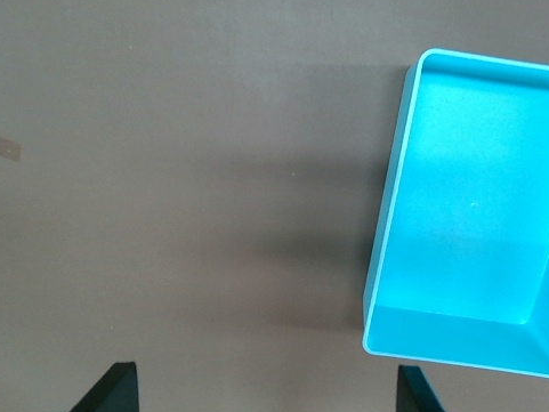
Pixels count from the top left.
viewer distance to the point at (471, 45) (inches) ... 18.9
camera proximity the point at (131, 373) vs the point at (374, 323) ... point at (131, 373)
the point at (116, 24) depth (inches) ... 20.2
